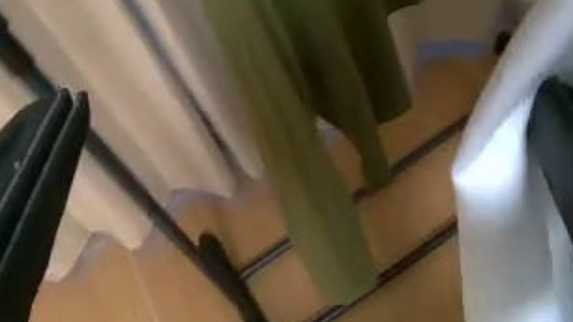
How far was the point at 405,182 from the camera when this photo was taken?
119.6 centimetres

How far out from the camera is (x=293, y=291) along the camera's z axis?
45.70 inches

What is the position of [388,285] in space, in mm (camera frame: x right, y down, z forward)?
(183, 223, 1122)

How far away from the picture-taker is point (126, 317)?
1215 mm

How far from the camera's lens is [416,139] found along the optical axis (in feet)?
4.029

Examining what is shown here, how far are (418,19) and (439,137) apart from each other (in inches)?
9.33

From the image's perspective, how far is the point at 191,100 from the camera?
1.048 meters

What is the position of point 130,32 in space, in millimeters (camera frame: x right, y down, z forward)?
(-223, -184, 856)

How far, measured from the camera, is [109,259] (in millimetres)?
1278

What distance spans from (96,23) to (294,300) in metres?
0.619

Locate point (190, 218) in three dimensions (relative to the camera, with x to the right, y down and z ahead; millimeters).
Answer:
(-202, 117, 1276)

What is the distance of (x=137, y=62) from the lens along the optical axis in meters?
0.917

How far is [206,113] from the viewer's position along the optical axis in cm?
107.6

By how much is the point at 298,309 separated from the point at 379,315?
0.148 meters

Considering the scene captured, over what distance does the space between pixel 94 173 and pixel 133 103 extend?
0.503 ft

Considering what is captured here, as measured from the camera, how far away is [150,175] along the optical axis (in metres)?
1.176
